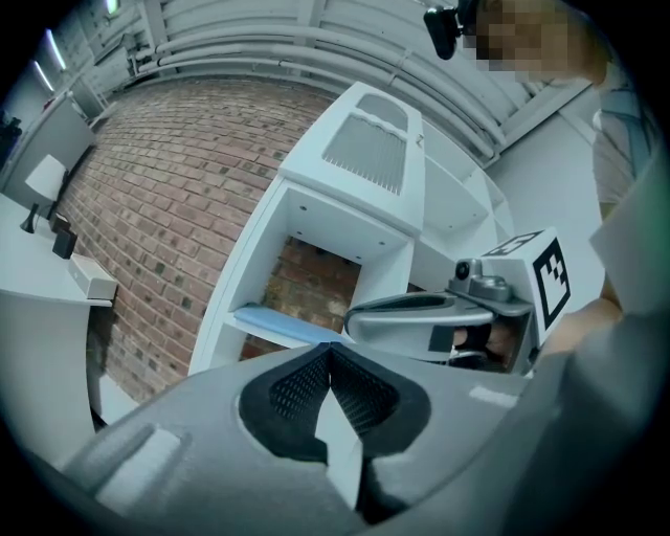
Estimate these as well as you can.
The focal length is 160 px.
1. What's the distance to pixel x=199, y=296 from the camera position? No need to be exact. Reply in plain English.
From the lens, pixel x=199, y=296 is about 44 centimetres away.
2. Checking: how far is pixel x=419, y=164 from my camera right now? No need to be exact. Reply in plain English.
The depth at pixel x=419, y=164 is 34 centimetres.
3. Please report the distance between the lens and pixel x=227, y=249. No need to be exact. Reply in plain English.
The picture puts pixel x=227, y=249 at a depth of 49 centimetres.
